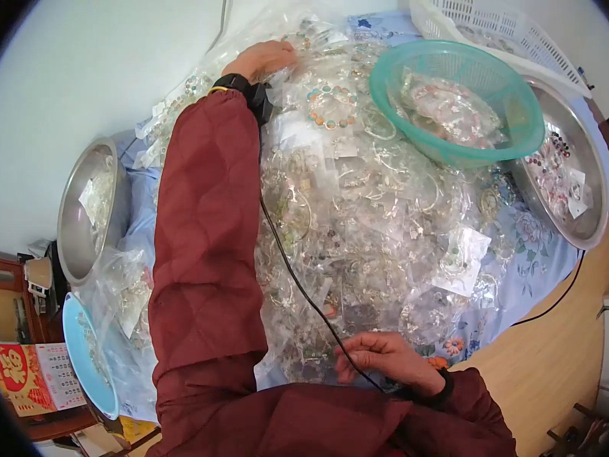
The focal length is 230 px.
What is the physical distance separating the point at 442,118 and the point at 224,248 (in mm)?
292

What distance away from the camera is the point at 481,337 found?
0.267 metres

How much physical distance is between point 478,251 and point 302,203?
266mm

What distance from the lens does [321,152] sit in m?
0.240

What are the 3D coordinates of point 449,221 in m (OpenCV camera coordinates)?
(0.191, -0.009, 0.266)

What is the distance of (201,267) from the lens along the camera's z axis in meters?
0.160

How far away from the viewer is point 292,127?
27.6 cm

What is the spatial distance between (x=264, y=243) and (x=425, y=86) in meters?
0.330

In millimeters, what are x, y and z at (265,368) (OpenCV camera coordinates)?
(-67, 228, 329)

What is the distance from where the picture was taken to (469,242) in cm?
27.1

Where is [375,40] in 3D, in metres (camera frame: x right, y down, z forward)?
(0.153, -0.426, 0.381)

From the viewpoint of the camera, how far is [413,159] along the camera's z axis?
252mm

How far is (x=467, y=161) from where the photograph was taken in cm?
21.7

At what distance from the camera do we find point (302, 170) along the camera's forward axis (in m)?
0.255

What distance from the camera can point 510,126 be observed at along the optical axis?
214 millimetres

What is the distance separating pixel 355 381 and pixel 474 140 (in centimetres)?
36.0
